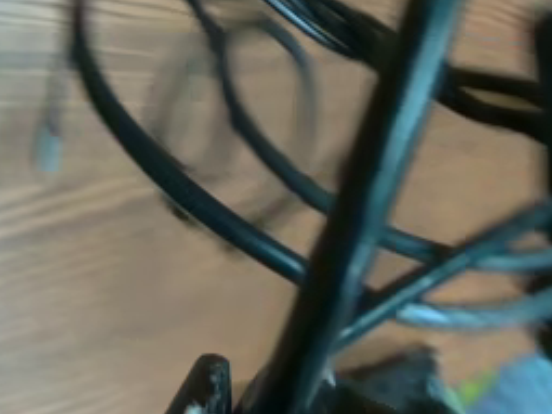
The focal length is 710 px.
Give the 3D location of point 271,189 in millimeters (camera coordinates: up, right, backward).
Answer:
(16, -4, -605)

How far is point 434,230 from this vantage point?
0.747 metres

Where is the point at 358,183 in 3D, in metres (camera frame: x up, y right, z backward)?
(0.003, 0.009, -0.081)

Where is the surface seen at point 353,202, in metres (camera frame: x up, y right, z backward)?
(0.001, 0.009, -0.081)

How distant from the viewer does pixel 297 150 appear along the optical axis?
618 millimetres

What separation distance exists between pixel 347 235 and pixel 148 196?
46.3cm

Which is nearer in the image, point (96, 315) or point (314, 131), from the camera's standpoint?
point (96, 315)

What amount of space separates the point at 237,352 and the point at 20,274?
202 mm

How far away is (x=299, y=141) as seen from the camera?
2.028 ft

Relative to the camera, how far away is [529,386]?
1.143 meters

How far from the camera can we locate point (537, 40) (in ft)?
0.681

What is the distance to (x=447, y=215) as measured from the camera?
29.82 inches

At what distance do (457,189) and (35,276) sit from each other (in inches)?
18.13

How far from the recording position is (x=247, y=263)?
0.599m

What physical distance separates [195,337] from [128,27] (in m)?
0.249

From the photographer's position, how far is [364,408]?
577 millimetres

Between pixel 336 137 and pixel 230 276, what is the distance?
0.162m

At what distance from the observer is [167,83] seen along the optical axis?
53.0 centimetres

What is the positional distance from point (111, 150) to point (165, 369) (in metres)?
0.179
